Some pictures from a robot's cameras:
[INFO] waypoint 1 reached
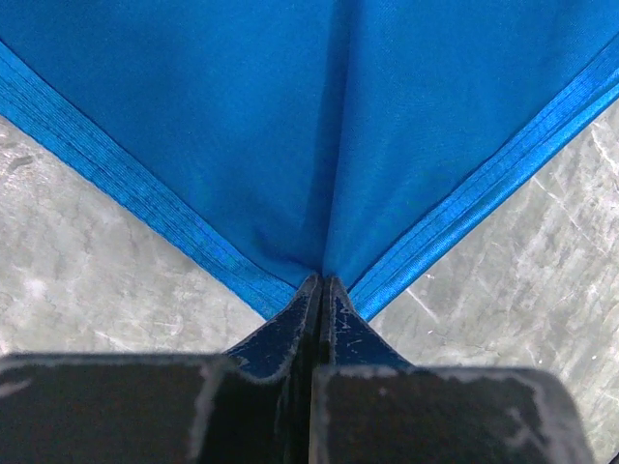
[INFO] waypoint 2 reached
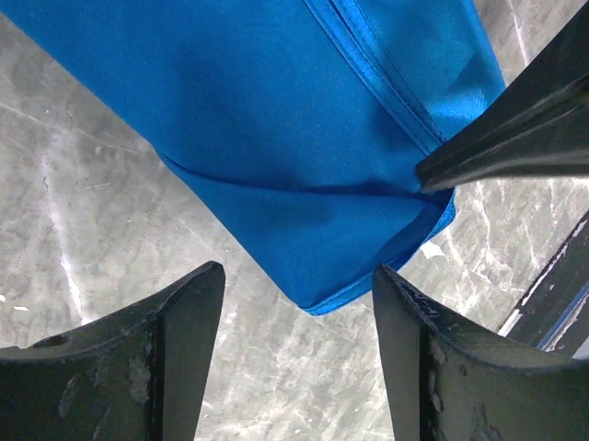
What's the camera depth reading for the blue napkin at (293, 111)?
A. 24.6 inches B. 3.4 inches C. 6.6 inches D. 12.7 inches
C.
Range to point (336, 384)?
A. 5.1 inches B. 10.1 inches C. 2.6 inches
B.
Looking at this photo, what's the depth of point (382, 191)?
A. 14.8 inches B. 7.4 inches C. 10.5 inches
B.
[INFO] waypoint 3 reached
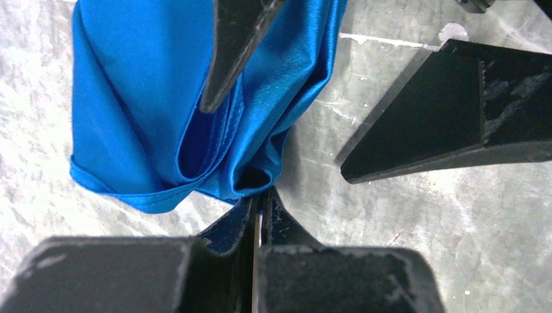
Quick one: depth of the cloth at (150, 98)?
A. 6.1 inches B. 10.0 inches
A.
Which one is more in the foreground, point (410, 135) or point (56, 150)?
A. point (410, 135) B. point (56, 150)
A.
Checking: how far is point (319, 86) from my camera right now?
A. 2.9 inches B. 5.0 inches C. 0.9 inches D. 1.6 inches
B.
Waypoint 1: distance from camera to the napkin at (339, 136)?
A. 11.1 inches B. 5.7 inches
B.
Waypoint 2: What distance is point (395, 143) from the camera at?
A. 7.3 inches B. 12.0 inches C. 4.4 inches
A.
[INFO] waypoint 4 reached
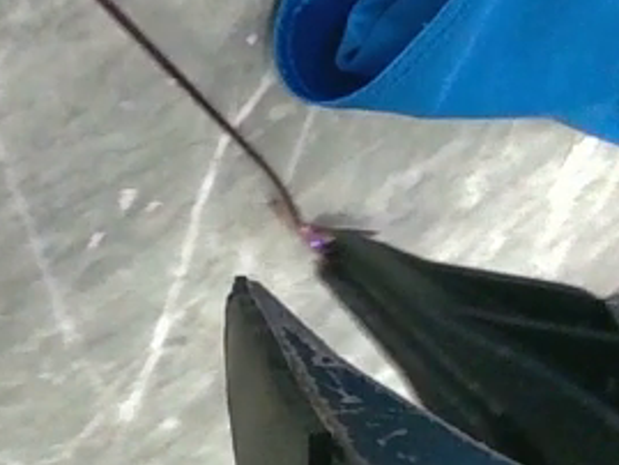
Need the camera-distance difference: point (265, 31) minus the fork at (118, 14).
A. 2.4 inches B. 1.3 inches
B.
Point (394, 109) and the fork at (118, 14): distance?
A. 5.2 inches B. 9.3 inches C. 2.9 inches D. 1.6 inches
C.
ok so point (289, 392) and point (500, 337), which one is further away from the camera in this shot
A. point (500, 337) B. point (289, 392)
A.
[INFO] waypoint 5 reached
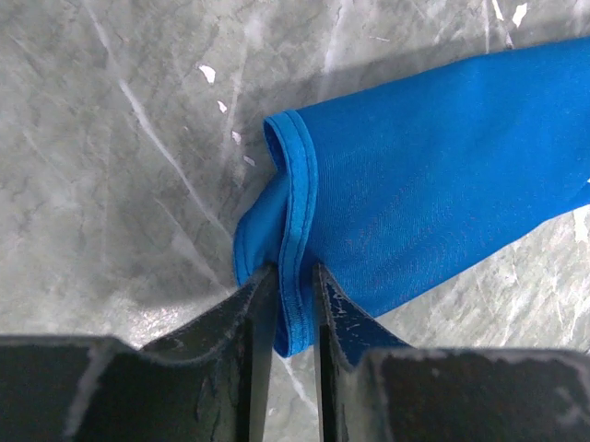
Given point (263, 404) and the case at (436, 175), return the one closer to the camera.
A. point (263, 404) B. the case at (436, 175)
A.
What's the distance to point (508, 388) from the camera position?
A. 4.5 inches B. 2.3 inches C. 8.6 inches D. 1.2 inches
D.
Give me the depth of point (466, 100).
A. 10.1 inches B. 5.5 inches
B.
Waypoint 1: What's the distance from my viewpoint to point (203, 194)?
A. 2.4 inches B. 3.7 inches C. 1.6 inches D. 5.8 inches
D.
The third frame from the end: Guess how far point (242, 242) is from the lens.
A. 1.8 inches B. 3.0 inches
B.
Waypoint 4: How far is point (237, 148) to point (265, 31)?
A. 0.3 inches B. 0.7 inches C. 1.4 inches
C.
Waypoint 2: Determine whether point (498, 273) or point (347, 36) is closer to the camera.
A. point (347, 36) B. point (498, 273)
A.
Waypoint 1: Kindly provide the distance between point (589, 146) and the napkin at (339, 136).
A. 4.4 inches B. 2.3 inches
A.
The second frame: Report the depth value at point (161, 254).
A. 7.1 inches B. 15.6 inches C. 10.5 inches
A.
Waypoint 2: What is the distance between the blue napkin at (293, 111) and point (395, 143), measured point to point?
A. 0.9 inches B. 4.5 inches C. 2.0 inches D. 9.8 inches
C.
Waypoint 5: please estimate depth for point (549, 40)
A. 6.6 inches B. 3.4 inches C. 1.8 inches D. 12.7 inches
A.
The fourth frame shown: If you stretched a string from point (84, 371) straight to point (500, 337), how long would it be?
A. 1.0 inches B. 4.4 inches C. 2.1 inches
B.
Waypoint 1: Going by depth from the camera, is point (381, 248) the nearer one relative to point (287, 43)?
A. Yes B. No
B.
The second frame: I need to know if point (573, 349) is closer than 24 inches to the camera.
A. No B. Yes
B.
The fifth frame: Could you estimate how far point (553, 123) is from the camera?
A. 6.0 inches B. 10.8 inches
A.
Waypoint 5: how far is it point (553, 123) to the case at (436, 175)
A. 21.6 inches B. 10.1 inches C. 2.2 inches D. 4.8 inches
C.
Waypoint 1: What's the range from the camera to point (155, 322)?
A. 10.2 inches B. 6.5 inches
B.
